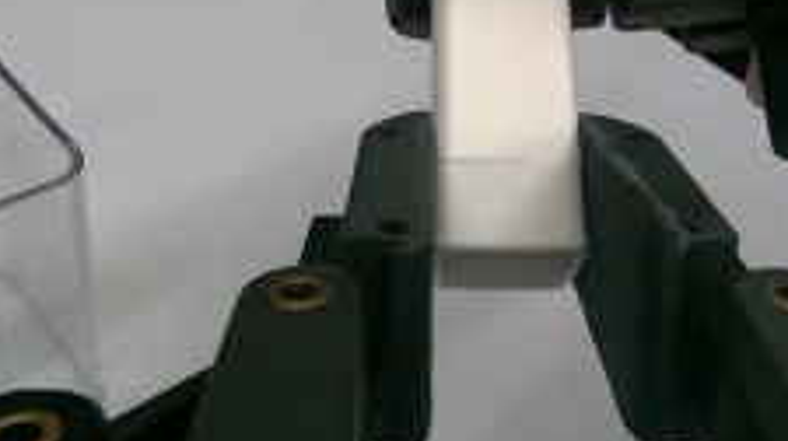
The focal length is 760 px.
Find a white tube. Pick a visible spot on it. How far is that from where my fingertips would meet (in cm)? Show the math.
Where the fingertips would meet: pixel (516, 225), depth ≈ 11.4 cm
White tube: pixel (509, 218), depth ≈ 9.1 cm
Forward = object depth - fingertip depth = 9.1 - 11.4 = -2.3 cm
Right of the fingertips ≈ -0.3 cm
Down from the fingertips ≈ -0.2 cm
Distance = √(forward² + right² + down²) = √((-2.3)² + (-0.3)² + (-0.2)²) = 2.3 cm
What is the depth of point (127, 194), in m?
0.253
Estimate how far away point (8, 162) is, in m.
0.169
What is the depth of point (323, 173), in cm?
28.3
